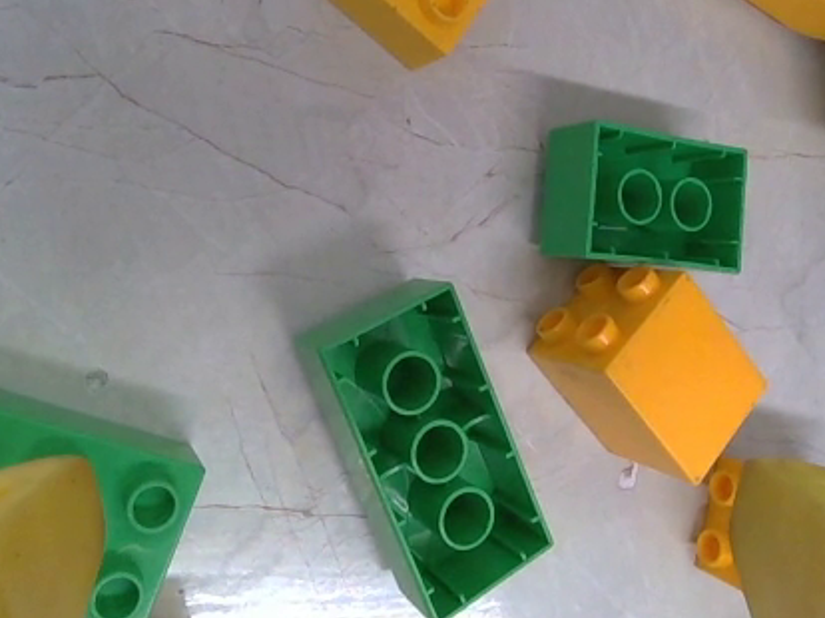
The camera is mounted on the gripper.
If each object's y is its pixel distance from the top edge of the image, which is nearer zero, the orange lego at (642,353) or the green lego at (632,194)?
the green lego
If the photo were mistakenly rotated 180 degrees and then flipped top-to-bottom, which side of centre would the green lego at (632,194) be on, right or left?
left
